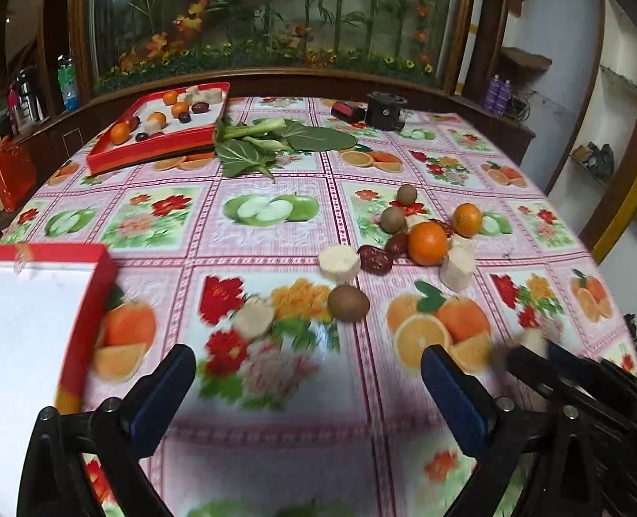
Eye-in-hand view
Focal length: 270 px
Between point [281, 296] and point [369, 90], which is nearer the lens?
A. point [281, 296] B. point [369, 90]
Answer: A
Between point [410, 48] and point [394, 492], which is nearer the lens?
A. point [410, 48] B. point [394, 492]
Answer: B
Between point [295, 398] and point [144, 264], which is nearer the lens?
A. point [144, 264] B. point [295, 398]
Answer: B
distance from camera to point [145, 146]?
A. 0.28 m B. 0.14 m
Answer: A
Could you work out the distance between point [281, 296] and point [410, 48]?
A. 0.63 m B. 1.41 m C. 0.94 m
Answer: B
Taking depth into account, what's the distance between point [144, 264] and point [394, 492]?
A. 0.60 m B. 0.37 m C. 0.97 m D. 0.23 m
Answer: D
